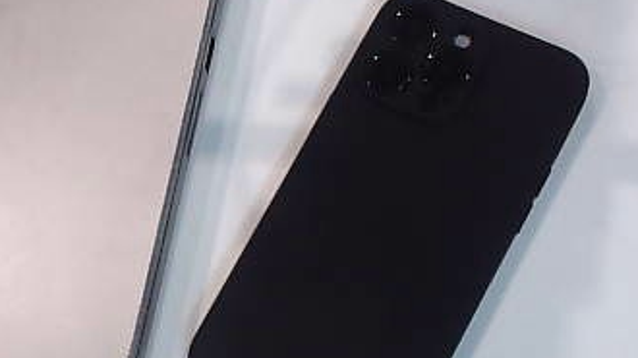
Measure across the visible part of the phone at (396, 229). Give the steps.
Real size ≈ 7.8 cm
Edge pixels: (288, 172), (489, 279)
Apparent size = √((489 − 288)² + (279 − 172)²) = 228 px
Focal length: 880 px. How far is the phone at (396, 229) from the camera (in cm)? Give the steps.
Distance = focal length × real size ÷ apparent size = 880 × 7.8 ÷ 228 = 30.1 cm
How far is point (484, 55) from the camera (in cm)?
31.0
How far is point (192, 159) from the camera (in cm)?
32.8
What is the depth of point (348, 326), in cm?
29.0
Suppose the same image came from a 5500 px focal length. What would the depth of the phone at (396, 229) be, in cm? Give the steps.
Distance = focal length × real size ÷ apparent size = 5500 × 7.8 ÷ 228 = 188.2 cm
